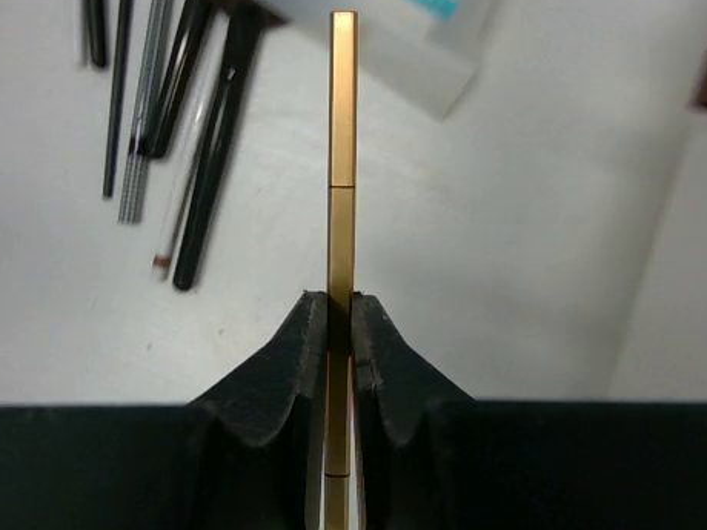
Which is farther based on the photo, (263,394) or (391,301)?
(391,301)

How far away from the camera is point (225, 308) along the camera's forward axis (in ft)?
1.026

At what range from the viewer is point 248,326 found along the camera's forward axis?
313 millimetres

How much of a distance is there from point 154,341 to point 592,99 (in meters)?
0.253

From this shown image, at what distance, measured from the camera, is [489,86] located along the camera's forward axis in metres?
0.297

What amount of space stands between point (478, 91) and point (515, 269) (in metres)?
0.090

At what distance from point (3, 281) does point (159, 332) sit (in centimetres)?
9.0

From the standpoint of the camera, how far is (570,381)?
304 millimetres

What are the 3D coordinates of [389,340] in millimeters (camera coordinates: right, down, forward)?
(6, 13, 110)

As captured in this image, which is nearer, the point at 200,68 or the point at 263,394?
the point at 263,394

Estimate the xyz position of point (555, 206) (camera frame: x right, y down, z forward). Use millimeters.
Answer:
(99, -29, 299)

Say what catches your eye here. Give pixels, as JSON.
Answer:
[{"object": "gold stick", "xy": [340, 134]}]

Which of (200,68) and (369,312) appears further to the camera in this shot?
(200,68)

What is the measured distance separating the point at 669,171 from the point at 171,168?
0.249 meters

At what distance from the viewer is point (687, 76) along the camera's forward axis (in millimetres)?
290

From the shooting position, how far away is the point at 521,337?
30.4 centimetres

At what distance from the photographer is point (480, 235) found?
0.991ft

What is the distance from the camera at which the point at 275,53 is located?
0.992 feet
